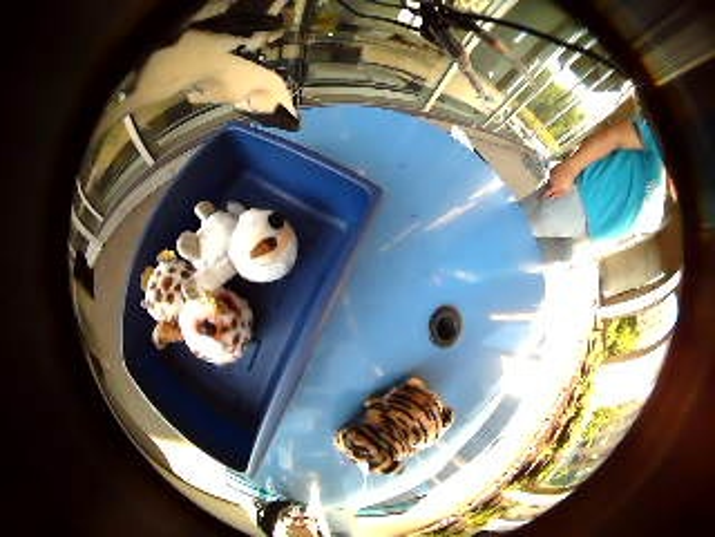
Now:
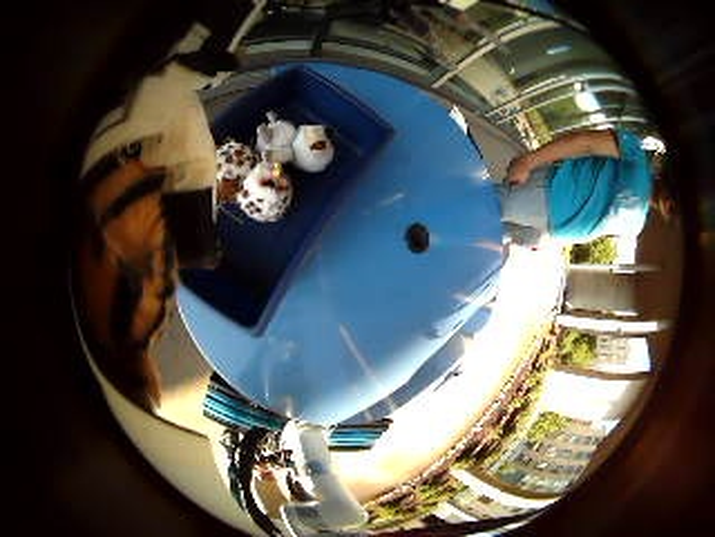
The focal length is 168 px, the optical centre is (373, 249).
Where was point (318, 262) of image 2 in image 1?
[309, 393]
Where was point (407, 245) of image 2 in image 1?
[433, 339]
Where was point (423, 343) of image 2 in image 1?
[462, 431]
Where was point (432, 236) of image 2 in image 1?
[465, 313]
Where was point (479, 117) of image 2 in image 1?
[477, 130]
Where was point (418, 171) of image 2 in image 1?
[432, 227]
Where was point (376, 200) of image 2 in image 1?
[378, 292]
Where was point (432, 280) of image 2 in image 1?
[471, 369]
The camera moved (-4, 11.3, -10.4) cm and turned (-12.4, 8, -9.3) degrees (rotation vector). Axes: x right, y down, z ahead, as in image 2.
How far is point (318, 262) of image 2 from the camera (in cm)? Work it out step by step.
In image 1: (309, 393)
Lens distortion: too large to triangulate
Estimated depth: about 30.0 cm
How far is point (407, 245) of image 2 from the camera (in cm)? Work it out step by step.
In image 1: (433, 339)
Lens distortion: too large to triangulate
Estimated depth: about 38.7 cm
